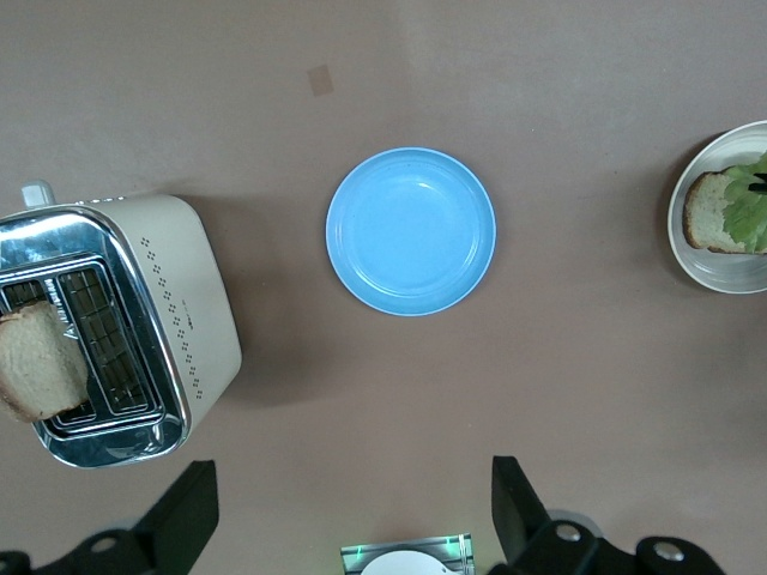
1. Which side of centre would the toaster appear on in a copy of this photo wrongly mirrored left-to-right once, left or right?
right
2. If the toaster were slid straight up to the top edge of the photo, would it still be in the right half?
no
